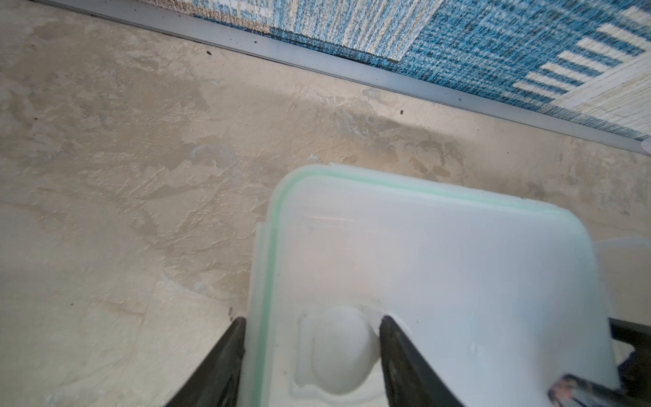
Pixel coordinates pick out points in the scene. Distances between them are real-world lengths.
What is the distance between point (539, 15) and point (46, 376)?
41.0 centimetres

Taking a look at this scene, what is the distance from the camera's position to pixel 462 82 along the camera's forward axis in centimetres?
25.6

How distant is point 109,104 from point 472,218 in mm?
248

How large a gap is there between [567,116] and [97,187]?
0.499 m

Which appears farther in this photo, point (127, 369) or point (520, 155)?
point (520, 155)

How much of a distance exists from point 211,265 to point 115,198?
0.071 metres

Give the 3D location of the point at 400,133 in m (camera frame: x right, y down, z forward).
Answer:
(0.080, -0.056, 0.213)

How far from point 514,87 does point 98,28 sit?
397 millimetres

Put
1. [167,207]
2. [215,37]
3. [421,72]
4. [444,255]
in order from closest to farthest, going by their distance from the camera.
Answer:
1. [444,255]
2. [167,207]
3. [215,37]
4. [421,72]

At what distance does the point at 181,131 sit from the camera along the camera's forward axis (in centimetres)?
16.2

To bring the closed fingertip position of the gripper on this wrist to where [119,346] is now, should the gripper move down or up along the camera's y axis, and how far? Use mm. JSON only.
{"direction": "down", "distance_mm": 29}

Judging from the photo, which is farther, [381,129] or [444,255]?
[381,129]

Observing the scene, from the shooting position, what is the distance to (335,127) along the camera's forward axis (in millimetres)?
196

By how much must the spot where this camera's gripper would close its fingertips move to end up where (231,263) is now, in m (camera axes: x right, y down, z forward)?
(-0.056, -0.010, 0.057)

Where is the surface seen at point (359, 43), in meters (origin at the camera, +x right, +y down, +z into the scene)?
(0.043, -0.138, 0.217)

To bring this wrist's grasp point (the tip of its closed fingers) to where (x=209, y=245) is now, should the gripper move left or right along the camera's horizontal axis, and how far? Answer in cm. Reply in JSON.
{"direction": "left", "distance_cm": 7.0}

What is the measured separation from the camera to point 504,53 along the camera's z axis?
0.738 feet

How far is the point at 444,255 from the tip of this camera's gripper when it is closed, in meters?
0.079

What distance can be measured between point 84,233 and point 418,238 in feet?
0.638

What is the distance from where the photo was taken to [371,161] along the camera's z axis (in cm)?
19.9

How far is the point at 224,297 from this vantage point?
0.147 m

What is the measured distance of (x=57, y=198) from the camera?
13.6 cm

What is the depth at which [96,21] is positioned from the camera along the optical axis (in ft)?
0.541

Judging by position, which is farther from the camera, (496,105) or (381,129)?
(496,105)

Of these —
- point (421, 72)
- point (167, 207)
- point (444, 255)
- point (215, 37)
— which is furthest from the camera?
point (421, 72)

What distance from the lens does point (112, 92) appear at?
156 millimetres

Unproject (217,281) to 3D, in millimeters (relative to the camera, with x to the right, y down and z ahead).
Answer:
(-63, 51, 148)
